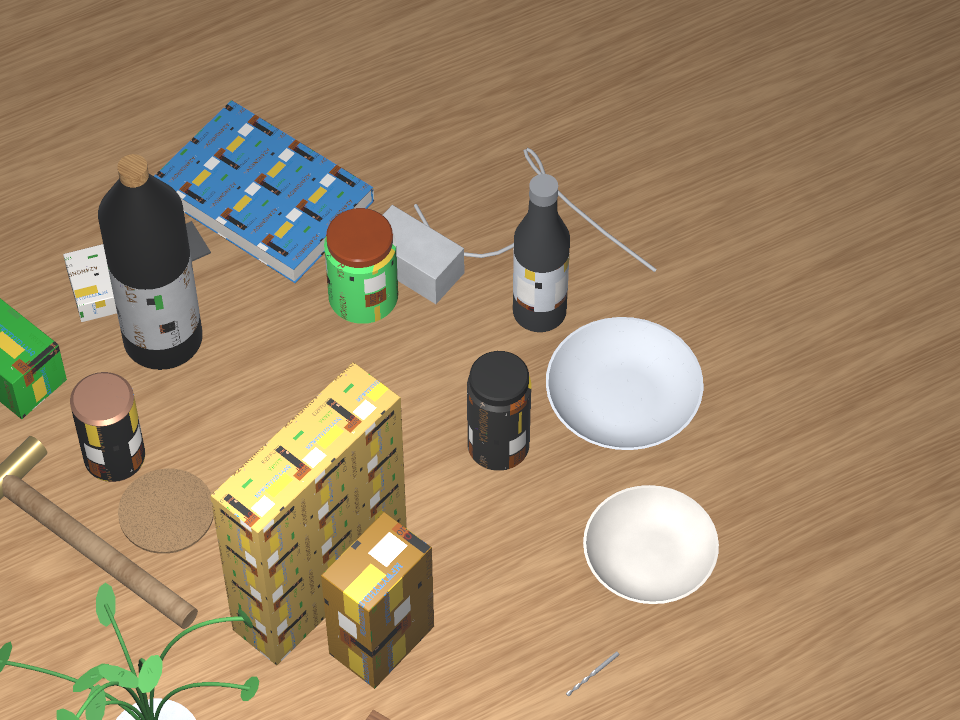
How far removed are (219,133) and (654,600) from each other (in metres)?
0.767

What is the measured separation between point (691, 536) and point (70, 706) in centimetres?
66.5

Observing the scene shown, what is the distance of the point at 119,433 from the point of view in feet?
9.157

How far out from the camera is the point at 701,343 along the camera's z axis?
2965 mm

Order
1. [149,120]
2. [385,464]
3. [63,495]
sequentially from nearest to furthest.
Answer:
[385,464]
[63,495]
[149,120]

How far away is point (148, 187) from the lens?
2.727m

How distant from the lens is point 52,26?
3211mm

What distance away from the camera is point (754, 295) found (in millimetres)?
3000

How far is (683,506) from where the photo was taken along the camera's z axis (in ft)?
9.282

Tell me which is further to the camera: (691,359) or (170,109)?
(170,109)

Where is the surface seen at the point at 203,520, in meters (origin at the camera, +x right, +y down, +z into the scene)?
(-0.292, 0.169, 2.839)

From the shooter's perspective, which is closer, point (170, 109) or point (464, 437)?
point (464, 437)

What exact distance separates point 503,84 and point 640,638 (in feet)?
2.426

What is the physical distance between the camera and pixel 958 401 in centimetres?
292.5

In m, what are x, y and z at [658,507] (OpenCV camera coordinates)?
(0.188, 0.155, 2.837)

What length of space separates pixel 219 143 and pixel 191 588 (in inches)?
22.09

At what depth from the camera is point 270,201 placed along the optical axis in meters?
3.037
